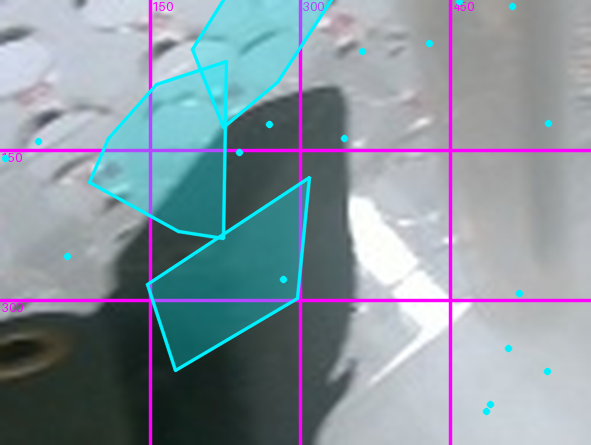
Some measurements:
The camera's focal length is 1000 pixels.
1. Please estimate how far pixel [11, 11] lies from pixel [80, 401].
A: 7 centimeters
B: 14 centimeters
B
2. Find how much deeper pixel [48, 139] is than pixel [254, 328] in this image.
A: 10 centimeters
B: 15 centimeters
A
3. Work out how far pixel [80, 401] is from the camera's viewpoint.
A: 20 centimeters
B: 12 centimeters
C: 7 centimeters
C
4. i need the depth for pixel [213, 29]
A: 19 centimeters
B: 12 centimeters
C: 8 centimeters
A
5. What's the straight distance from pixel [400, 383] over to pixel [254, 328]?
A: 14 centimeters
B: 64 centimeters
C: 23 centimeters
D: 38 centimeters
A
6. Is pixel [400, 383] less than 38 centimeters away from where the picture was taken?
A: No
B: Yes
B
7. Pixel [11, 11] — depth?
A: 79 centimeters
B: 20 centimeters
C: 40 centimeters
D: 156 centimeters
B
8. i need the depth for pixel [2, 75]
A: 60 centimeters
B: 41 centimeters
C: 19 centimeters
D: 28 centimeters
C
